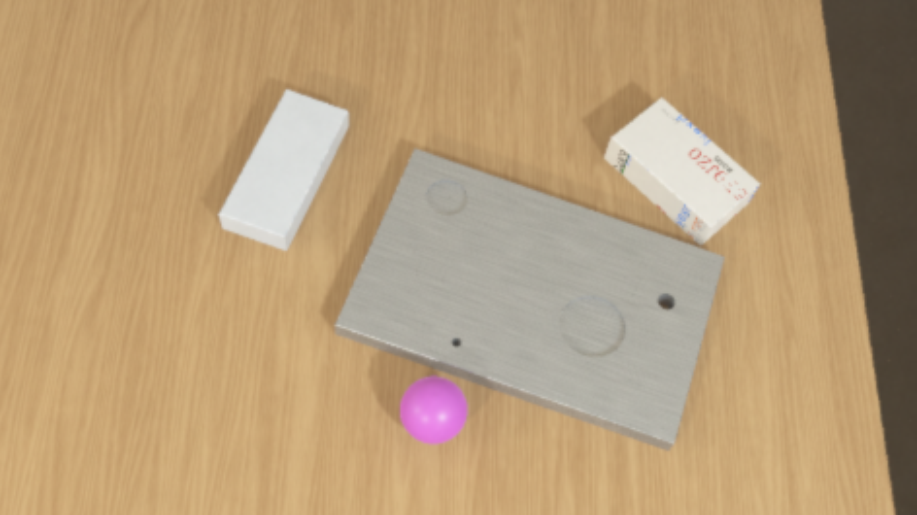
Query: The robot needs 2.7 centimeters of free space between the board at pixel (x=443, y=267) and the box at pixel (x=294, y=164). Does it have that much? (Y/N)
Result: Y.
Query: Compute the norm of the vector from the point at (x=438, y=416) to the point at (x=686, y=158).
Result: 25.6 centimeters.
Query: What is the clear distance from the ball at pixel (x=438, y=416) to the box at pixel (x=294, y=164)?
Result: 12.7 centimeters.
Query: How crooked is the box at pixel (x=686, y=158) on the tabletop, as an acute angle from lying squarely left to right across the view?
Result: 47 degrees.
